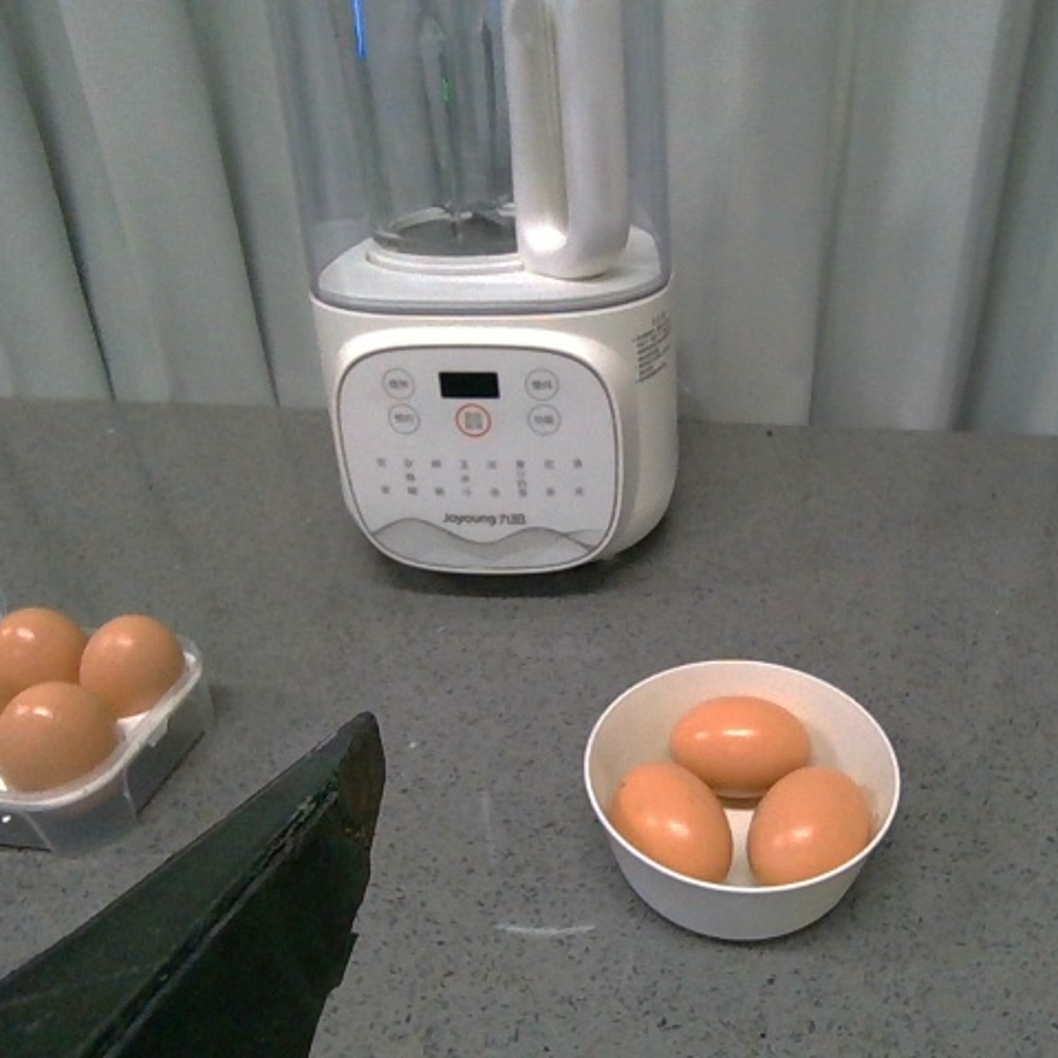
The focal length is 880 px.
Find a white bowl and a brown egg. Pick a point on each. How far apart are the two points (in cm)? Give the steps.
White bowl: at (737, 909), depth ≈ 29.9 cm
Brown egg: at (664, 810), depth ≈ 32.2 cm
Difference across the image ≈ 3.7 cm
Depth difference = 32.2 − 29.9 = 2.3 cm
Distance = √(difference across the image² + depth difference²) = √(3.7² + 2.3²) = 4.4 cm
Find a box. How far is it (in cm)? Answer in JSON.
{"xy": [76, 816], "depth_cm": 34.8}
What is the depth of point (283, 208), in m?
0.680
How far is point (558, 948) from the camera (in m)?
0.317
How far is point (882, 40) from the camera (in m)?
0.606
